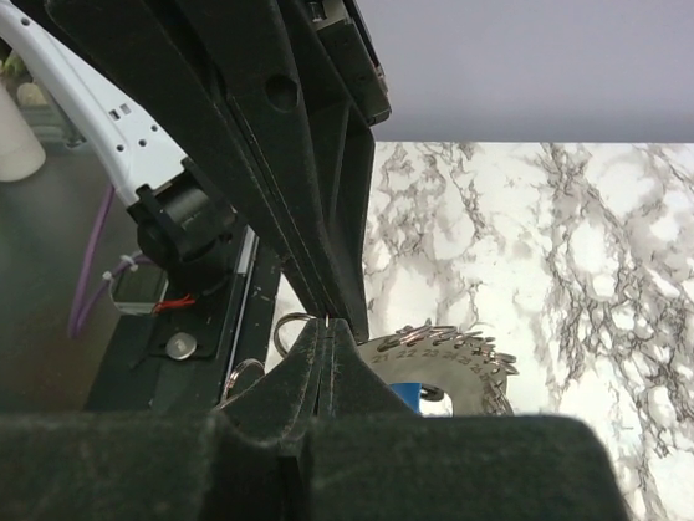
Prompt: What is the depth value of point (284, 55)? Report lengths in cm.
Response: 11.9 cm

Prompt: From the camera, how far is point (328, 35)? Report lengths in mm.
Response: 147 mm

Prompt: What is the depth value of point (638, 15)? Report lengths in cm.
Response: 58.1 cm

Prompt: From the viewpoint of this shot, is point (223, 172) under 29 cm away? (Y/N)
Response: Y

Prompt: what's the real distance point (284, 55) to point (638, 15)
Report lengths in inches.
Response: 25.1 in

